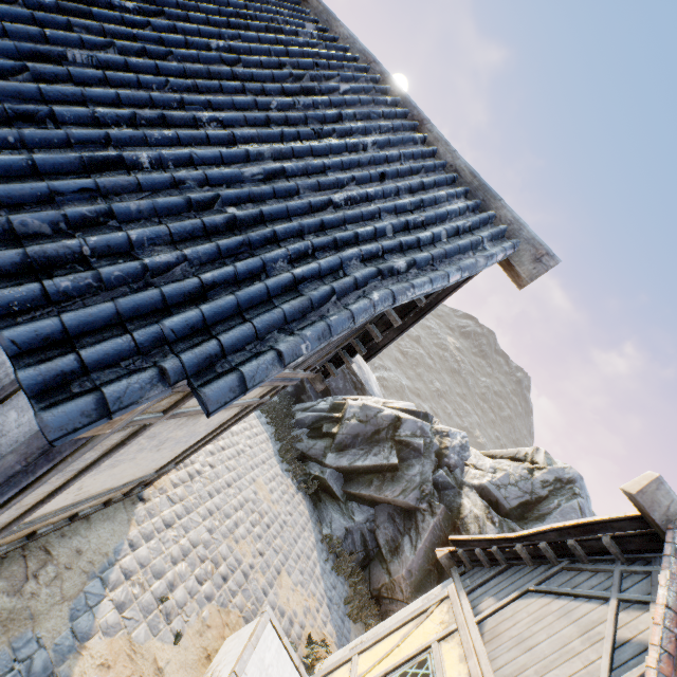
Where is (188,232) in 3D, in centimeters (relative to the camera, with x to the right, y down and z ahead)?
(-84, -59, 189)

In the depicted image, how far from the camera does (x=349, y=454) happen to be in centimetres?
1114

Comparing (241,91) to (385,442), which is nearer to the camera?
(241,91)

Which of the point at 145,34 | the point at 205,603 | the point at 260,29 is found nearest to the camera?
the point at 145,34

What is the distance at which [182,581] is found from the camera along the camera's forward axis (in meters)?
4.86

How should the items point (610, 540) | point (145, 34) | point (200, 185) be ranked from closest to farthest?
1. point (200, 185)
2. point (145, 34)
3. point (610, 540)

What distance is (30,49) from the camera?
204 cm

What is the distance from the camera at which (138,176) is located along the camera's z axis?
1907 mm

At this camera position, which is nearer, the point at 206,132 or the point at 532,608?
the point at 206,132

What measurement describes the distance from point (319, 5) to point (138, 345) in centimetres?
486

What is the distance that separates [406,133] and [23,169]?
328 centimetres

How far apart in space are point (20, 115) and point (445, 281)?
276 cm

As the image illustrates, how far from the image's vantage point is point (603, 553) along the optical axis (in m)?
4.25

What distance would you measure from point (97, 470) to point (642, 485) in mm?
5529

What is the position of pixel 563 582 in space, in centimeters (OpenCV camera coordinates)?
(288, 313, 434)

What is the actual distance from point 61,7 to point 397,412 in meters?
12.1

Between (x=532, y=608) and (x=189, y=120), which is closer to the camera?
(x=189, y=120)

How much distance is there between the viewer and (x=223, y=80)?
110 inches

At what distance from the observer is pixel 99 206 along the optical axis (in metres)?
1.71

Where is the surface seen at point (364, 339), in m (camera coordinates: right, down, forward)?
(0.39, 0.01, 5.14)

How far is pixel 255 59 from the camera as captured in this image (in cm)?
304

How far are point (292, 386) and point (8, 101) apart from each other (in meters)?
13.1

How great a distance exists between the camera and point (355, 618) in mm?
8055
